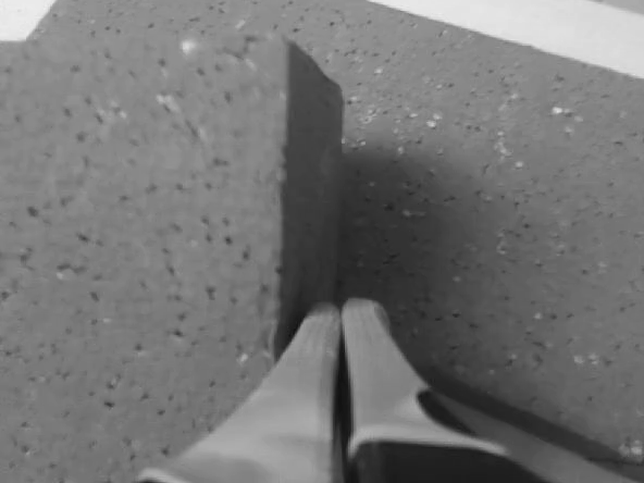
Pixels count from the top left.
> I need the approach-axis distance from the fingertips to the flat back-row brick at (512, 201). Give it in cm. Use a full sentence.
The along-axis distance from the fingertips to the flat back-row brick at (512, 201) works out to 5.4 cm.
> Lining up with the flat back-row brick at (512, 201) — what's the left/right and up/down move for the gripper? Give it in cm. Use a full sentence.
In the wrist camera view, aligning the jaws with the flat back-row brick at (512, 201) takes a move of 5.2 cm to the right and 1.3 cm up.
